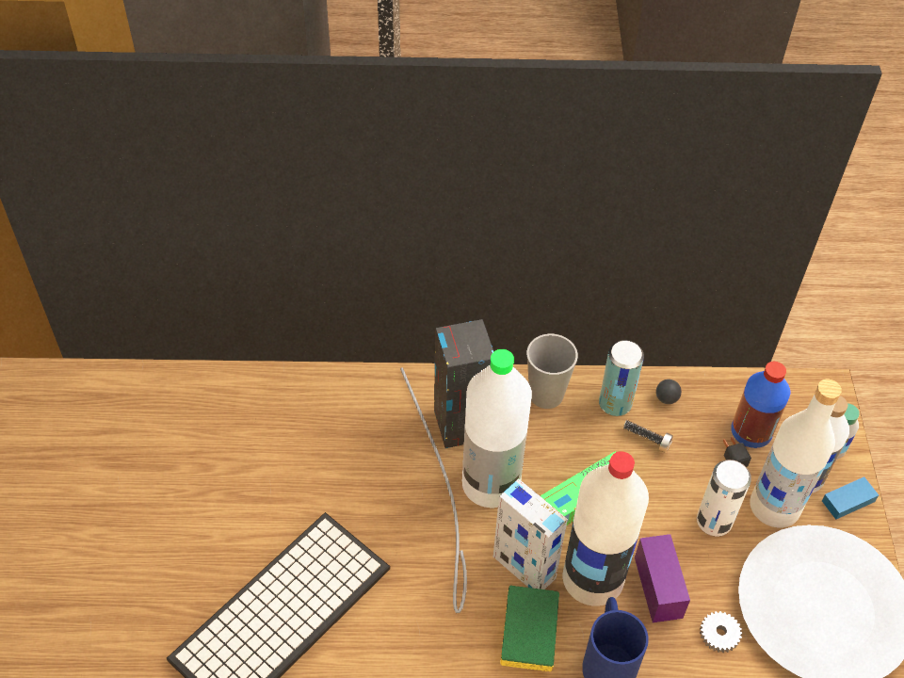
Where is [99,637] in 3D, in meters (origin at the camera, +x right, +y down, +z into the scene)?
(-0.483, 0.409, 1.645)

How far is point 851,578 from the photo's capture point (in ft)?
5.64

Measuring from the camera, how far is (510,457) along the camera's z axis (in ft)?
5.51

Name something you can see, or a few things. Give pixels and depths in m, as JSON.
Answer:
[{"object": "can", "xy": [621, 378], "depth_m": 1.802}, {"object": "cup", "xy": [550, 360], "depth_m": 1.885}]

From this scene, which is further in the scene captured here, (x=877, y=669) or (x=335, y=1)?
(x=335, y=1)

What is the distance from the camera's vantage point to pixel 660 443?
6.026ft

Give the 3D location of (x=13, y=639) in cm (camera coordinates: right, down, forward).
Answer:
(-59.8, 41.1, 164.0)

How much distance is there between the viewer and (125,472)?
5.925 feet

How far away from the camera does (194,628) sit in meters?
1.66

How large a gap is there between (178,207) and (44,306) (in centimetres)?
41.0

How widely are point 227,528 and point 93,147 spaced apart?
68.8 cm

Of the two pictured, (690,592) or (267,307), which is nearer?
(690,592)

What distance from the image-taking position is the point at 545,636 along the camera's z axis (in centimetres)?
163.3

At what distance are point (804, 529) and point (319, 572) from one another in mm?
704

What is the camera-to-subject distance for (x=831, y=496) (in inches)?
70.17

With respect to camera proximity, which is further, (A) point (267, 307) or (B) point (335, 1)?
(B) point (335, 1)

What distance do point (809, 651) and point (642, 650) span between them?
255mm

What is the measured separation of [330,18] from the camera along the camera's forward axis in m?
3.81
